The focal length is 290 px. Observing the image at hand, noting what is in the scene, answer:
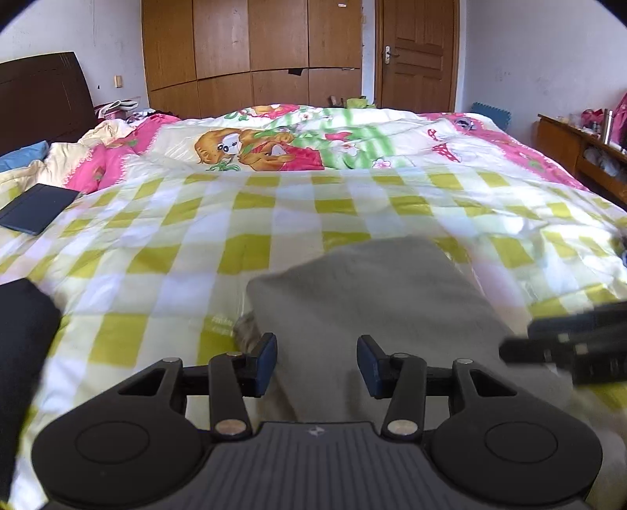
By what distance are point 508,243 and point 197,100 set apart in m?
2.276

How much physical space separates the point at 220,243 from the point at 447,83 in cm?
308.3

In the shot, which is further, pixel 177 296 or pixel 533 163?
pixel 533 163

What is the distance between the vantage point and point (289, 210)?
36.5 cm

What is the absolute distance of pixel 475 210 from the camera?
1.278 ft

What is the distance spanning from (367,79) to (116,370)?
2.876 meters

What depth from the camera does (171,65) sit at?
1.604 m

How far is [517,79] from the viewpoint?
1.537m

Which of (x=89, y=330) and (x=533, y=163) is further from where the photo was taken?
(x=533, y=163)

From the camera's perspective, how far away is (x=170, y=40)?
1.470 meters

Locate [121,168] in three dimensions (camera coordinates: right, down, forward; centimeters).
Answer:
(-46.5, -24.6, 56.2)

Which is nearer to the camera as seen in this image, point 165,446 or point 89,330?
point 165,446

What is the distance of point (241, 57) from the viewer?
1.664 metres

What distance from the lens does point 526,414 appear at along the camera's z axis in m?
0.053

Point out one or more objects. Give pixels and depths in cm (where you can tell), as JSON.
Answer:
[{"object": "yellow-and-white checked cover", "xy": [164, 251], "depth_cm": 31.2}, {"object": "grey pants", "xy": [376, 306]}]

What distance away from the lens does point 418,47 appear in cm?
205.3

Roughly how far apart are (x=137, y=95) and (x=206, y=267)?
216.6 centimetres

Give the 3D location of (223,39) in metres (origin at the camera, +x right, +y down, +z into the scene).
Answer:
(-0.661, -1.672, 1.548)
